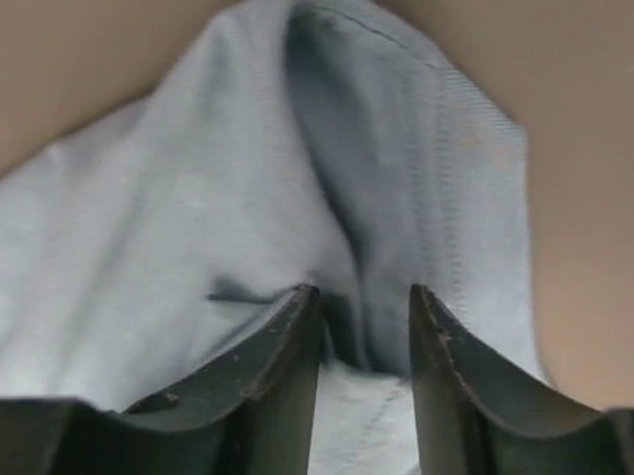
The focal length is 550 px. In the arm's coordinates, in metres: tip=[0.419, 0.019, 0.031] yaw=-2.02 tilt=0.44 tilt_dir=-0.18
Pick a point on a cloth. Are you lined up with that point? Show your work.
Cloth: pixel (313, 145)
Going straight down, the gripper lands at: (363, 295)
Error right in the picture ≈ -0.011 m
Error up in the picture ≈ 0.042 m
Picture right, in the arm's axes = (cos(yaw), sin(yaw)) = (cos(-2.02), sin(-2.02)) = (-0.434, -0.901)
Picture up, in the arm's axes = (-sin(yaw), cos(yaw)) = (0.901, -0.434)
Move = error right × picture right + error up × picture up = -0.011 × (-0.434, -0.901) + 0.042 × (0.901, -0.434) = (0.043, -0.008) m
Goal = tip + move = (0.419, 0.019) + (0.043, -0.008) = (0.462, 0.011) m
Length of the move = √(0.043² + (-0.008)²) = 0.044 m
Lined up (within 0.02 m)? 0.044 ≥ 0.02, so no
